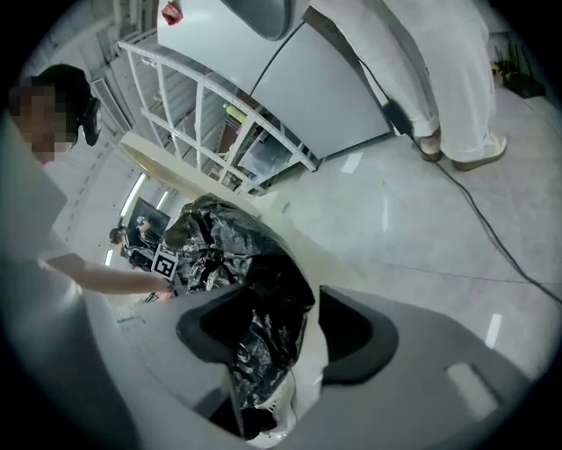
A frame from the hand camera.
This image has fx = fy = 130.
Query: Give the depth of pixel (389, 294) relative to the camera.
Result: Estimated at 0.297 metres.
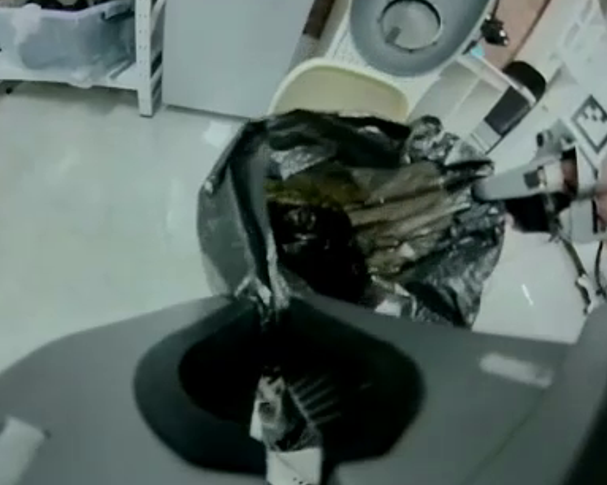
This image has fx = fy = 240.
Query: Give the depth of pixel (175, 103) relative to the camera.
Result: Estimated at 0.840 metres.
